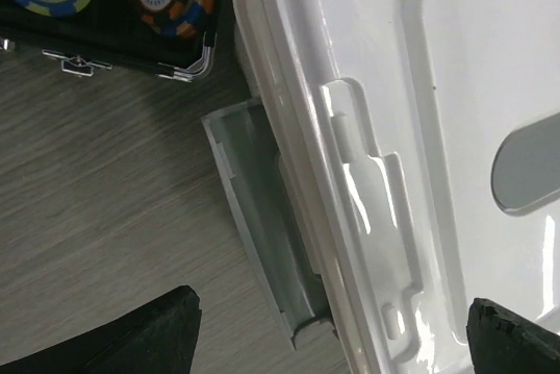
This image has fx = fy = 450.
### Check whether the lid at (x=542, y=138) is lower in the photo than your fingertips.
No.

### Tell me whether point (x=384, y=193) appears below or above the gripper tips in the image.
In the image, point (x=384, y=193) is above the gripper tips.

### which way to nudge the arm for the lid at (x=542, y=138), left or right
That's right.

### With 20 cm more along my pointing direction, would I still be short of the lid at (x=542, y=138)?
no

